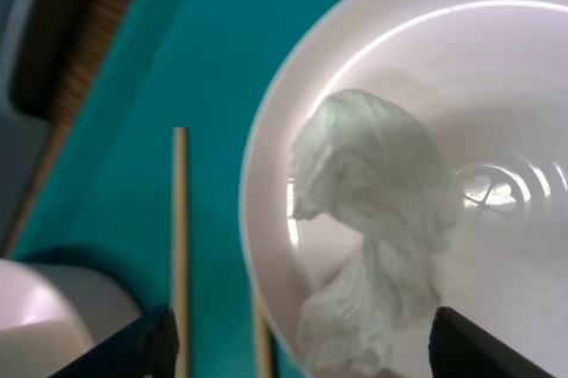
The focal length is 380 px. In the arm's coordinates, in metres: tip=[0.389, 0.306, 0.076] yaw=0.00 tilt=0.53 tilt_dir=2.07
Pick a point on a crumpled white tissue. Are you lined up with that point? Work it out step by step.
Crumpled white tissue: pixel (370, 212)
Spot straight below the gripper: (346, 273)
Gap right in the picture: about 0.011 m
Gap up in the picture: about 0.026 m
Picture right, in the arm's axes = (cos(yaw), sin(yaw)) = (cos(0.00), sin(0.00)) = (1.000, 0.000)
Picture up, in the arm's axes = (-sin(yaw), cos(yaw)) = (0.000, 1.000)
Move = gap right * picture right + gap up * picture up = 0.011 * (1.000, 0.000) + 0.026 * (0.000, 1.000) = (0.011, 0.026) m
Goal = tip + move = (0.389, 0.306) + (0.011, 0.026) = (0.400, 0.332) m
Length of the move = sqrt(0.011^2 + 0.026^2) = 0.028 m
Lined up (within 0.02 m)? 0.028 >= 0.02, so no
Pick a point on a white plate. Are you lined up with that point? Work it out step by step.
White plate: pixel (552, 153)
Spot straight below the gripper: (346, 273)
Gap right in the picture: about 0.078 m
Gap up in the picture: about 0.050 m
Picture right, in the arm's axes = (cos(yaw), sin(yaw)) = (cos(0.00), sin(0.00)) = (1.000, 0.000)
Picture up, in the arm's axes = (-sin(yaw), cos(yaw)) = (0.000, 1.000)
Move = gap right * picture right + gap up * picture up = 0.078 * (1.000, 0.000) + 0.050 * (0.000, 1.000) = (0.078, 0.050) m
Goal = tip + move = (0.389, 0.306) + (0.078, 0.050) = (0.467, 0.356) m
Length of the move = sqrt(0.078^2 + 0.050^2) = 0.093 m
Lined up (within 0.02 m)? 0.093 >= 0.02, so no
